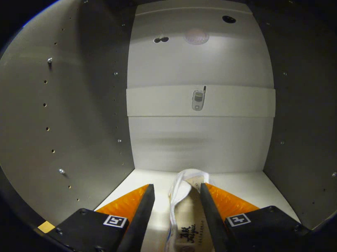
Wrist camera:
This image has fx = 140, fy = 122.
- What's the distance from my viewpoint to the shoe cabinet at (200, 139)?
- About 29.5 cm
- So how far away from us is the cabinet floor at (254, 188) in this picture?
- About 21.3 cm
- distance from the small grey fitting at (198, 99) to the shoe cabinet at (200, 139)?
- About 10.1 cm
